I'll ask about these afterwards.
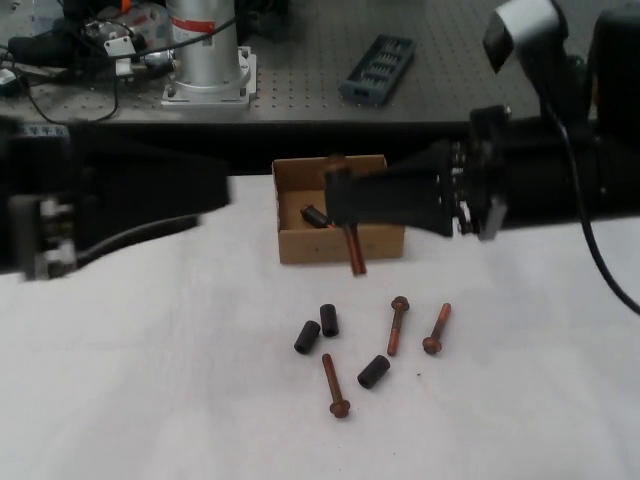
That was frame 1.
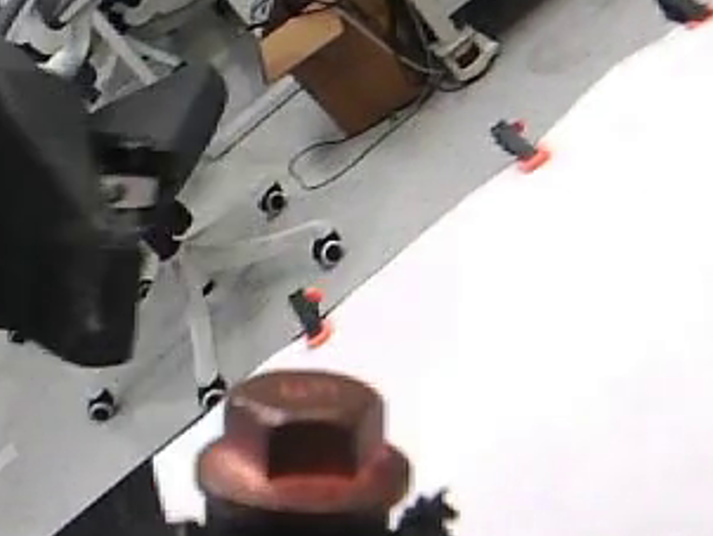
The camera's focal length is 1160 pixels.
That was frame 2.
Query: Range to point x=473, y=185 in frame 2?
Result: 2.26 metres.
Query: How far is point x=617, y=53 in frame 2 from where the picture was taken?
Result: 2.26 metres.
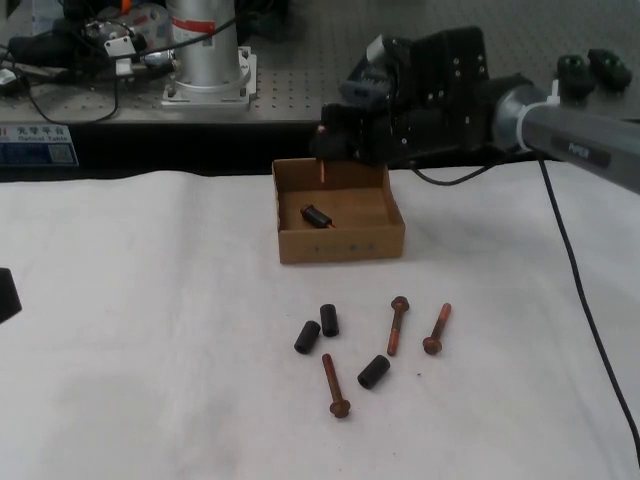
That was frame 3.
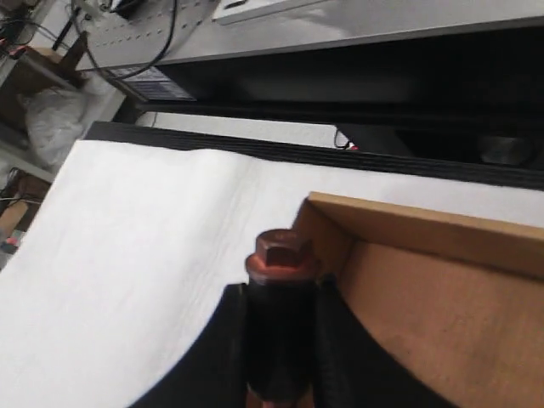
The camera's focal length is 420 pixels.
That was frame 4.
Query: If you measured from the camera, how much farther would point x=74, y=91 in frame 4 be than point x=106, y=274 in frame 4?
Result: 2.16 metres.
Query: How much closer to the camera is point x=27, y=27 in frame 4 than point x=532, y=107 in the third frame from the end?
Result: 0.62 metres.
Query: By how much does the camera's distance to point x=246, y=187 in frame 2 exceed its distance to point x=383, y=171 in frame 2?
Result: 0.39 metres.
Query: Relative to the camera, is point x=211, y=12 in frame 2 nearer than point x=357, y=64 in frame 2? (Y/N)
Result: N.
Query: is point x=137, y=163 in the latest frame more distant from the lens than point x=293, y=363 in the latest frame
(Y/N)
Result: Y.
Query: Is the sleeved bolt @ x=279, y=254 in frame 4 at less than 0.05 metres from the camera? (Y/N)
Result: N.
